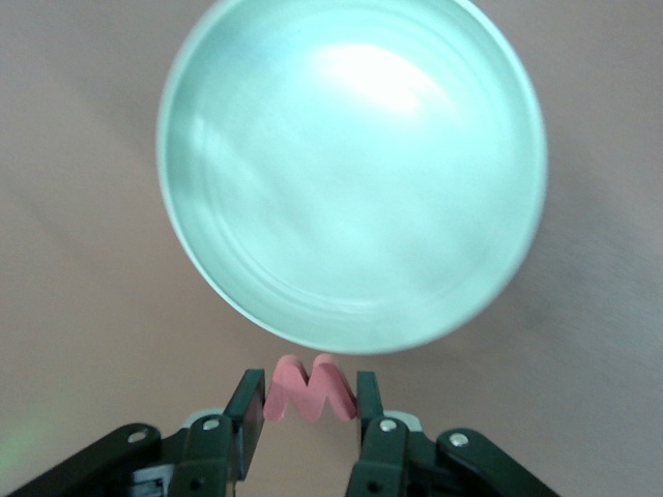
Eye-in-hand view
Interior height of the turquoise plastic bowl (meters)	0.024 m
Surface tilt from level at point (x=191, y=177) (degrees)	46 degrees
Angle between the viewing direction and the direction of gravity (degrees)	24 degrees
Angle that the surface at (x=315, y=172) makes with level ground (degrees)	1 degree
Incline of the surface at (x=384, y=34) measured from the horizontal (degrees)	19 degrees
